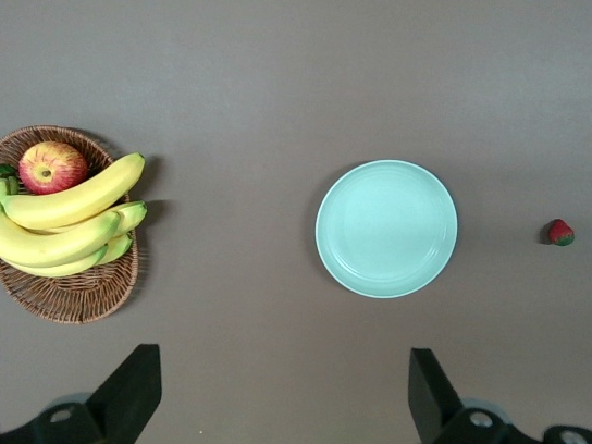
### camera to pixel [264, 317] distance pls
64.2 cm

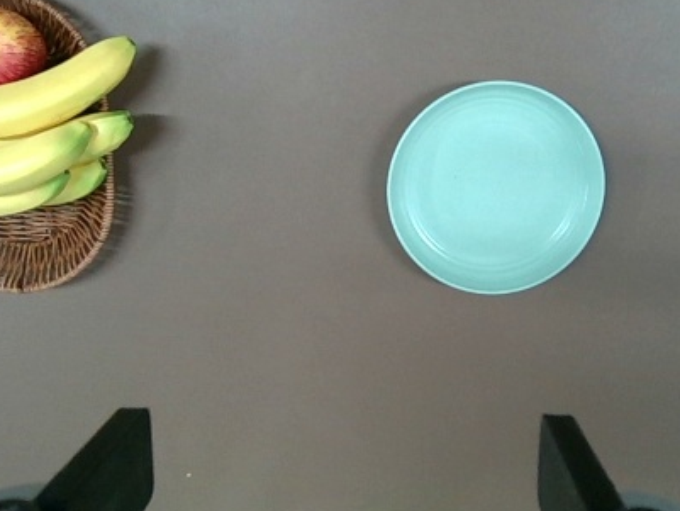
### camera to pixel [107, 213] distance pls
61.7 cm

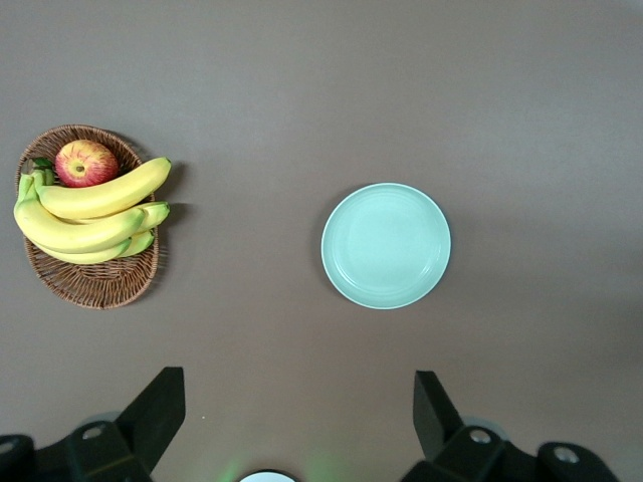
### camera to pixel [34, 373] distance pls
66.8 cm

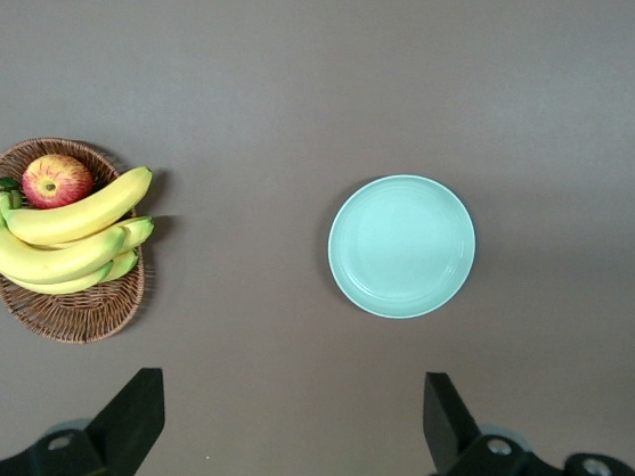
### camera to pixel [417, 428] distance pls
67.5 cm

